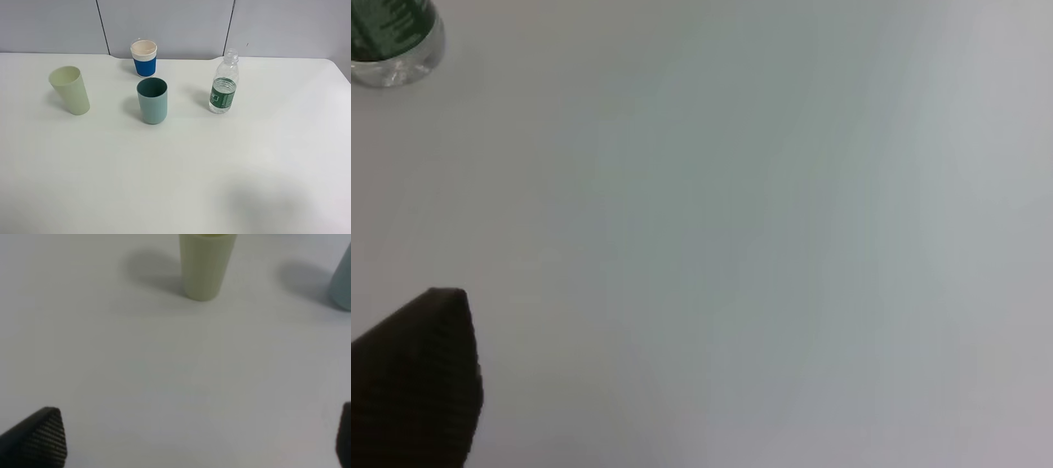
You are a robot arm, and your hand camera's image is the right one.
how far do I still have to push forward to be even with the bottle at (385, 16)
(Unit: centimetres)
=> ~30 cm
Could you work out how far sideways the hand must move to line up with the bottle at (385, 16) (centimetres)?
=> 20 cm left
